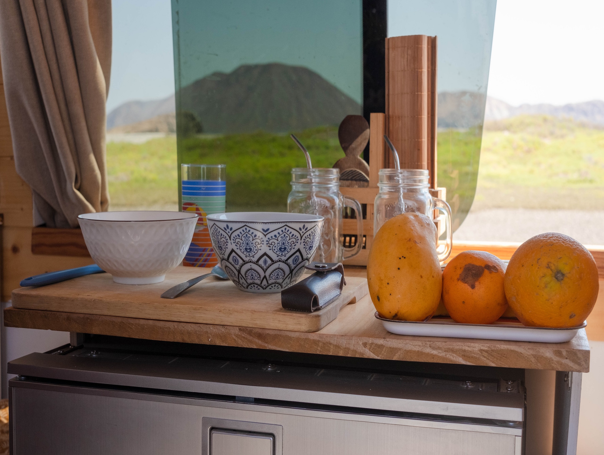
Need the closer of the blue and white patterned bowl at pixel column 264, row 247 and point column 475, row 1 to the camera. the blue and white patterned bowl at pixel column 264, row 247
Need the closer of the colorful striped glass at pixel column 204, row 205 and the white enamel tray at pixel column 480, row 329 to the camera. the white enamel tray
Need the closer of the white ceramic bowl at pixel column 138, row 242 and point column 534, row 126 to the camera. the white ceramic bowl at pixel column 138, row 242
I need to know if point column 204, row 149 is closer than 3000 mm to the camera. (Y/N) Y
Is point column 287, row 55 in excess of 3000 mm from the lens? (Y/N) N
